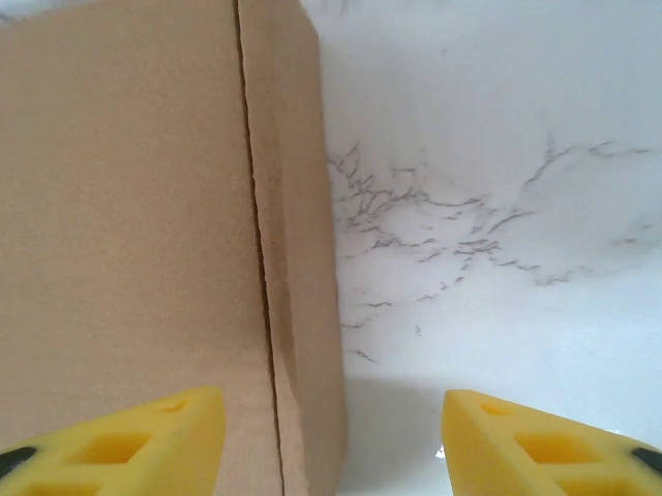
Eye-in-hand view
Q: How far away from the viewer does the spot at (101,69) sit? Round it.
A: 12 centimeters
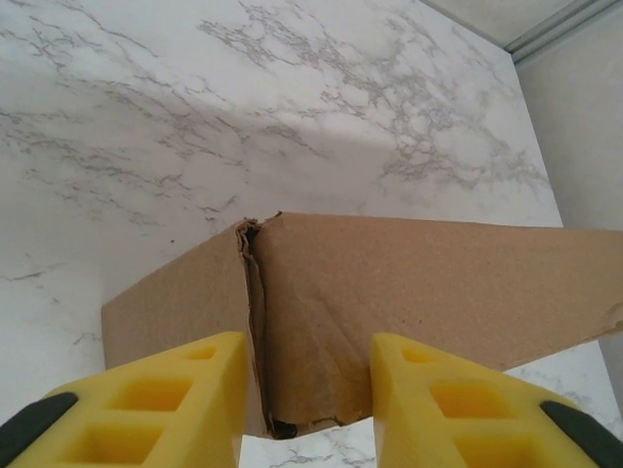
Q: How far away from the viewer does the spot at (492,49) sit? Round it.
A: 65 centimeters
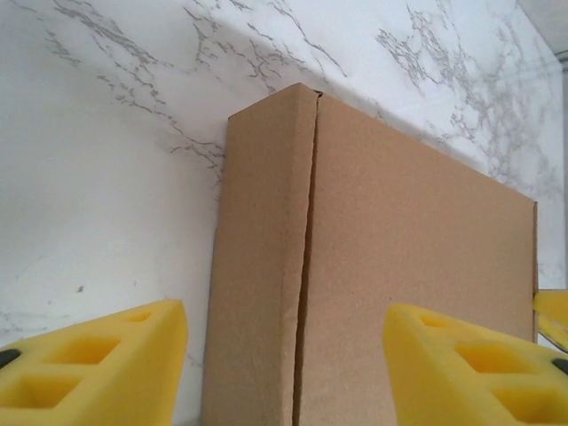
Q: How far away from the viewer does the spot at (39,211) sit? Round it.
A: 11 centimeters
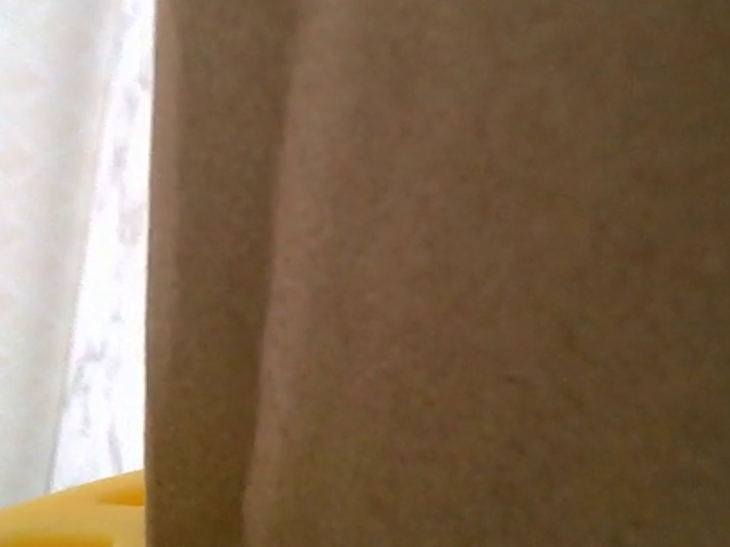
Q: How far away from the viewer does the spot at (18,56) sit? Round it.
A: 49 centimeters
